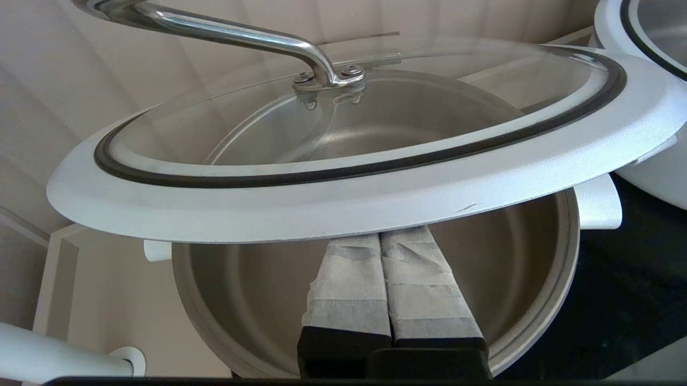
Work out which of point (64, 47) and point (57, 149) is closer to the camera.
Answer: point (64, 47)
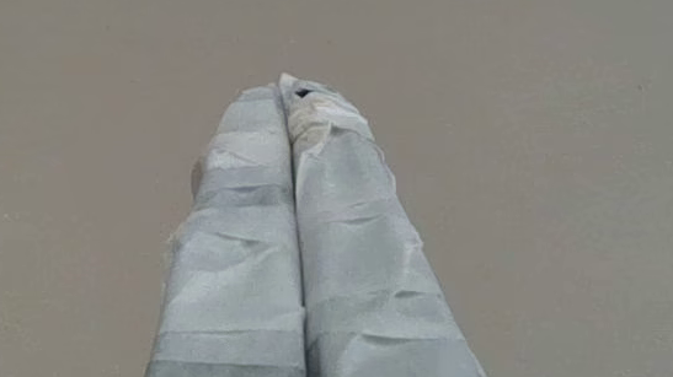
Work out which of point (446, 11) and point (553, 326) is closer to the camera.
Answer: point (553, 326)
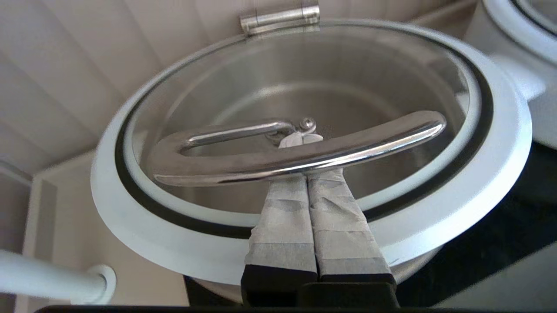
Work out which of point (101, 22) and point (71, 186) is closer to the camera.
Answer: point (101, 22)
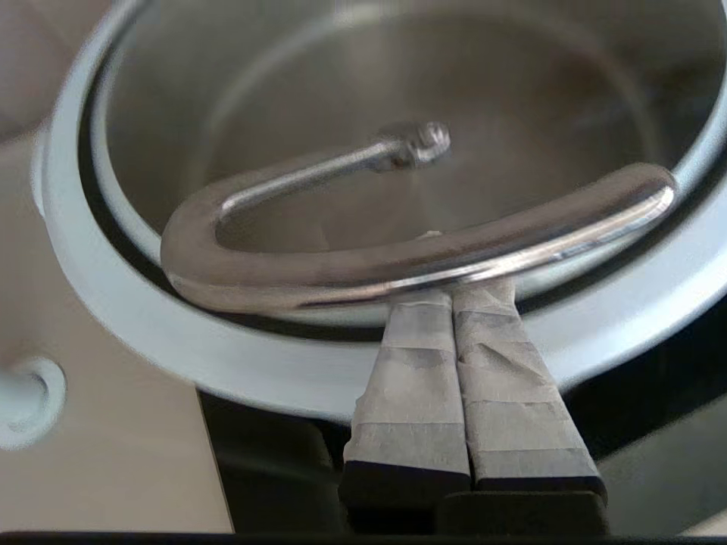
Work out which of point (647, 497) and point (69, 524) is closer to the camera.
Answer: point (647, 497)
